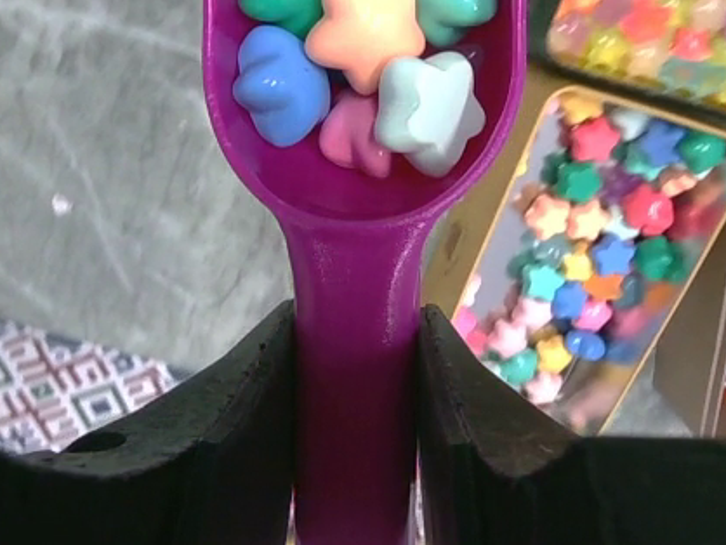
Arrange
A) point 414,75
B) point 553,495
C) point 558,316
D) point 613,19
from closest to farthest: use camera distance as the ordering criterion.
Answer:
1. point 553,495
2. point 414,75
3. point 613,19
4. point 558,316

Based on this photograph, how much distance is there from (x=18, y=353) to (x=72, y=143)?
0.118 m

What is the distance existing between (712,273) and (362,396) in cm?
30.2

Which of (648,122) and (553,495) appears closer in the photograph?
(553,495)

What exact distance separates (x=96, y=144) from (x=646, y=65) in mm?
259

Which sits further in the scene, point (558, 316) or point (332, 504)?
point (558, 316)

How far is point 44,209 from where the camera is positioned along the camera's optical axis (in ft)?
1.044

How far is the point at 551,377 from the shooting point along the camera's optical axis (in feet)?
1.322

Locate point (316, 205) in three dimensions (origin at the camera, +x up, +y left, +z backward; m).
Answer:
(0.012, 0.008, -0.120)

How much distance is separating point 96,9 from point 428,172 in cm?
21.9

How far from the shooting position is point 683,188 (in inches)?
13.40

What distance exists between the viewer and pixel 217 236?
33.9 cm

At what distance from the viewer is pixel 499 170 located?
0.314 meters

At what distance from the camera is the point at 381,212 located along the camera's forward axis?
119mm

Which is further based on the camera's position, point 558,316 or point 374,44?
point 558,316

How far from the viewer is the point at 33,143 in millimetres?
302

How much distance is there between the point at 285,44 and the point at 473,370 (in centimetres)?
6.4

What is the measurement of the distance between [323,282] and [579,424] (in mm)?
326

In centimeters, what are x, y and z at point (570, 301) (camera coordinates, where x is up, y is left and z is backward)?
(-1.6, -11.4, -37.3)

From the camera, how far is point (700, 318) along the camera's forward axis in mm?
372

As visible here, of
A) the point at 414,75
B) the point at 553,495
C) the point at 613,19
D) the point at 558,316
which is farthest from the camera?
the point at 558,316

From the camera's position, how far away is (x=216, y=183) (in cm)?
32.5

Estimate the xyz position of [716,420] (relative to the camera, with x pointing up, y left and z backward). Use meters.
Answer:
(-0.083, -0.197, -0.378)
